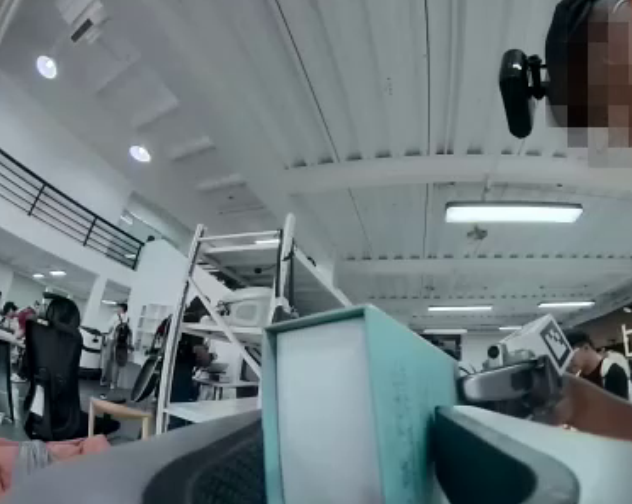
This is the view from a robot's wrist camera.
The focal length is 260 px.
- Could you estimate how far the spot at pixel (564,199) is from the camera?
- 1.79 meters.
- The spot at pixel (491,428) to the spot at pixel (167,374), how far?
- 1.44 meters.
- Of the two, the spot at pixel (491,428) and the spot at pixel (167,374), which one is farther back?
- The spot at pixel (167,374).
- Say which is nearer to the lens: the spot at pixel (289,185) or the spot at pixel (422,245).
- The spot at pixel (289,185).
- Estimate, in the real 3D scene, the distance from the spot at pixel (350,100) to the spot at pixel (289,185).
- 0.93 meters.
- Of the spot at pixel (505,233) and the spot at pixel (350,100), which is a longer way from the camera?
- The spot at pixel (505,233).
